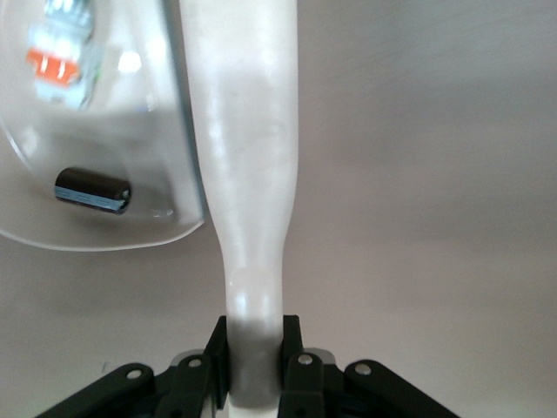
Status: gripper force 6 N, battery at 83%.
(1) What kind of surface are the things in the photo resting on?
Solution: A plain, smooth greyish surface
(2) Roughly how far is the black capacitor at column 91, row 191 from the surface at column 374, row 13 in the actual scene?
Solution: About 10.1 inches.
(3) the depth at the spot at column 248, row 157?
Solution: Somewhere near 5.4 inches.
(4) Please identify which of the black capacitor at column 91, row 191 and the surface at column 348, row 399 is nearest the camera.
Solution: That's the surface at column 348, row 399.
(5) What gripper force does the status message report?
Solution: The reported gripper force is 6 N.
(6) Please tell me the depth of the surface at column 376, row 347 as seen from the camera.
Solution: The surface at column 376, row 347 sits about 13.7 inches away.
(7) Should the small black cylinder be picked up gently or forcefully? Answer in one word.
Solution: Gently
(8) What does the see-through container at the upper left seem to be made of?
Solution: It seems to be made of clear plastic.
